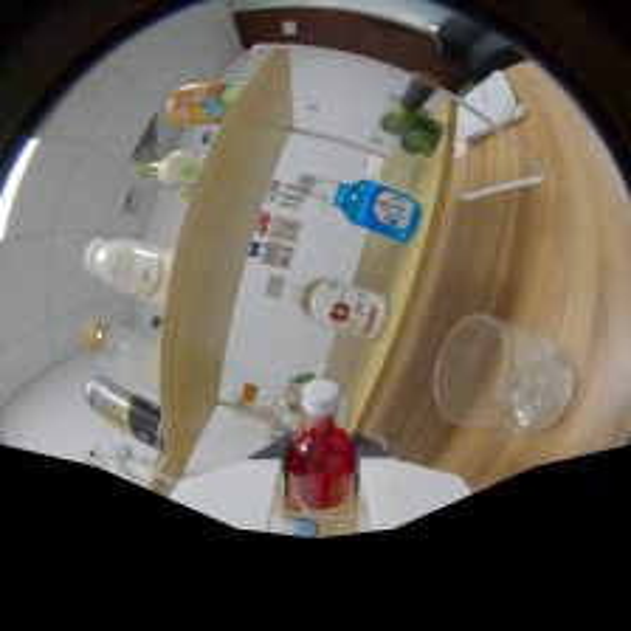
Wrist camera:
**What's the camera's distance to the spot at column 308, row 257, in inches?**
76.6 in

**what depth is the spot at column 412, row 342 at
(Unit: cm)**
43.7 cm

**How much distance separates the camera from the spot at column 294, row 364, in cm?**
213.5 cm

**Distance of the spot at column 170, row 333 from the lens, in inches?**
6.5 in

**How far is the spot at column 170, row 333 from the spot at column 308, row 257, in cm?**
184.8 cm

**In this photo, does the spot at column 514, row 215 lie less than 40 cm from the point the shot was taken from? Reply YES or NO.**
YES

